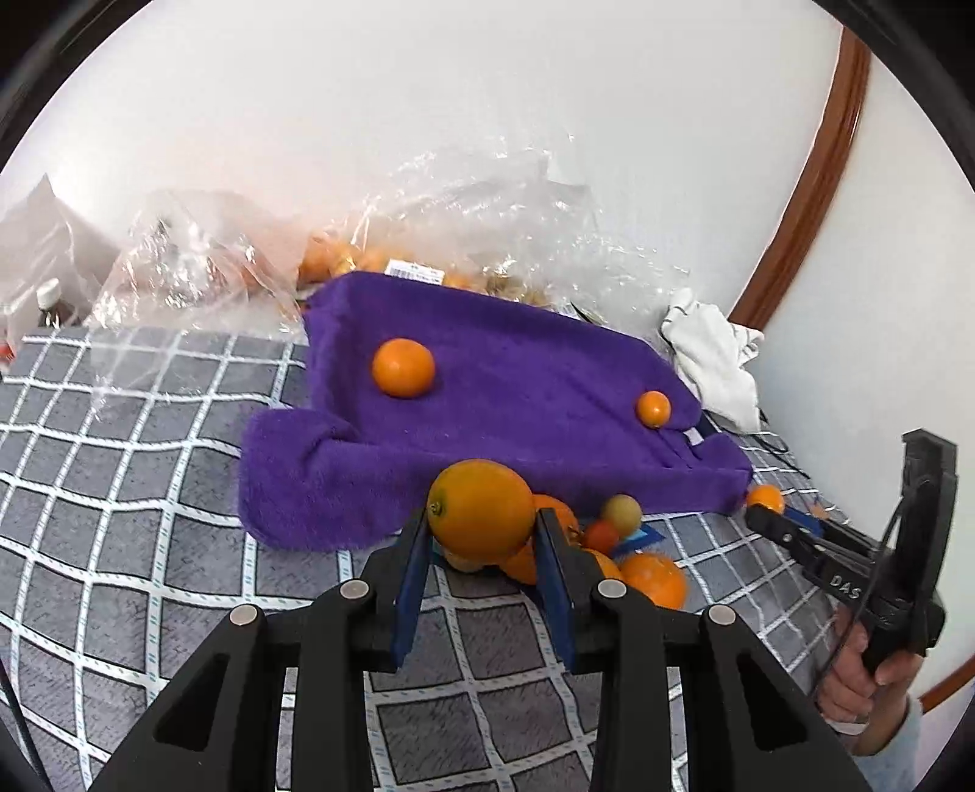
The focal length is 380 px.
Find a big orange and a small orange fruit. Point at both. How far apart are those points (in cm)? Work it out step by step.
Big orange: at (651, 573), depth ≈ 16.4 cm
Small orange fruit: at (404, 367), depth ≈ 22.1 cm
Difference across the image ≈ 17.1 cm
Depth difference = 22.1 - 16.4 = 5.7 cm
Distance = sqrt(difference across the image^2 + depth difference^2) = sqrt(17.1^2 + 5.7^2) = 18.0 cm
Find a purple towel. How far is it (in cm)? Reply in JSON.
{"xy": [536, 392], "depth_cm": 29.8}
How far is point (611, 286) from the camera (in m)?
0.454
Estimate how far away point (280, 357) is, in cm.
22.1
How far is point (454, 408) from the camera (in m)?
0.246
